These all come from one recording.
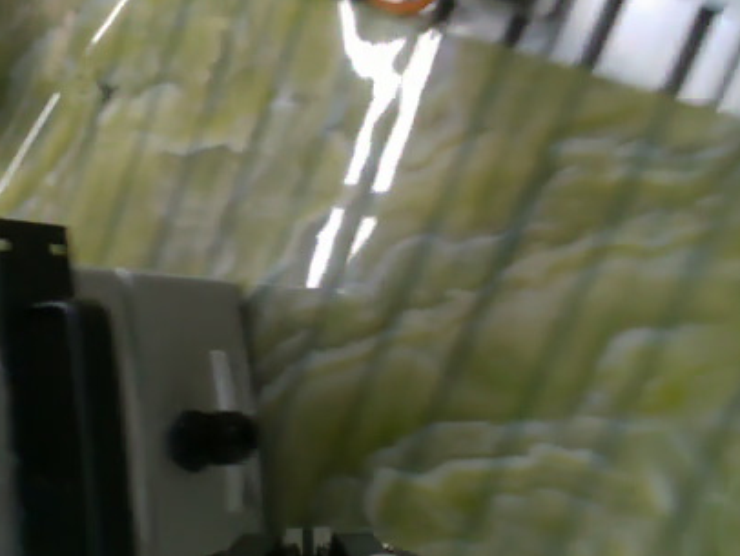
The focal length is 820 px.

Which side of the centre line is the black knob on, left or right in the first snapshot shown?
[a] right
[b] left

b

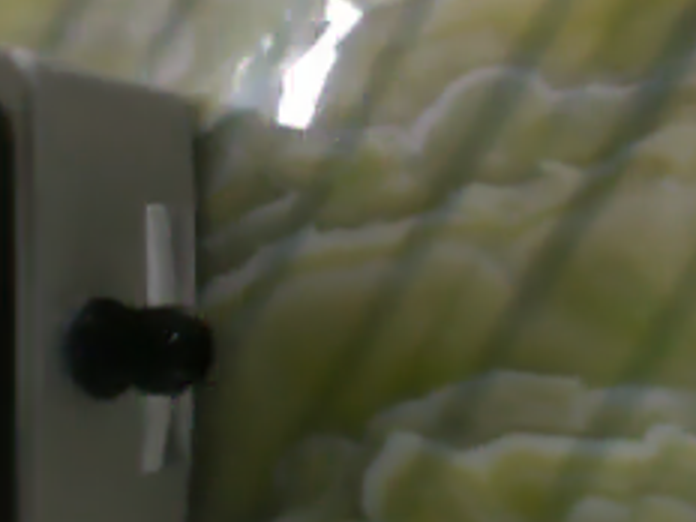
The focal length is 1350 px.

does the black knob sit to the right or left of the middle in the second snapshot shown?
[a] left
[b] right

a

